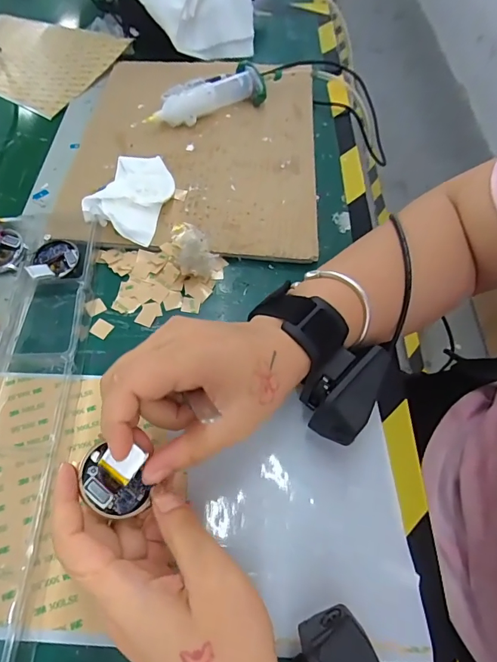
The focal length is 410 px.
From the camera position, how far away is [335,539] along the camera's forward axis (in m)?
0.25

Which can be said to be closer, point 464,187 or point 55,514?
point 55,514

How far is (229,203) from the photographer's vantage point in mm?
409

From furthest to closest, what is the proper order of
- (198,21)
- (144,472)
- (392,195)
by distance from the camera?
1. (392,195)
2. (198,21)
3. (144,472)

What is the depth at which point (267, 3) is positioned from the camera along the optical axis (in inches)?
26.45

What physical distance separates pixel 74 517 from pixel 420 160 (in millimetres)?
1817

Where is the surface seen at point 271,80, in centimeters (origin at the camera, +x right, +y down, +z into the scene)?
(1.6, -28.6, 51.5)

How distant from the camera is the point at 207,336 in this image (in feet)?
0.69

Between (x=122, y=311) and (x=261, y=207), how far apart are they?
0.553 ft

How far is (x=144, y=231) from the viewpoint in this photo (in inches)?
14.51

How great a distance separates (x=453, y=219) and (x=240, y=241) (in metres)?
0.16

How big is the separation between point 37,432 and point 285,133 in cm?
40.6

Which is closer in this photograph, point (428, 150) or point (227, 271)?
point (227, 271)

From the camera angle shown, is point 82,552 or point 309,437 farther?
point 309,437

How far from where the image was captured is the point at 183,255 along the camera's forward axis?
336mm

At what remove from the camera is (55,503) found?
0.19 m

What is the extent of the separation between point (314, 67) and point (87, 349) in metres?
0.46

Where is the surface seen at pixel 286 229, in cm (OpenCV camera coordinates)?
(2.7, -8.9, 39.5)

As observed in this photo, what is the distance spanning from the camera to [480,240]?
0.33 metres

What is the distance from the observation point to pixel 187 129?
18.48 inches

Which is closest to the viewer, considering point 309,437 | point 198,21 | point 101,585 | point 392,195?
point 101,585

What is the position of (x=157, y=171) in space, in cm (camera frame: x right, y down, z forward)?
(-9.8, -15.5, 41.1)

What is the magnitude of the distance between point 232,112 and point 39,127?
236mm
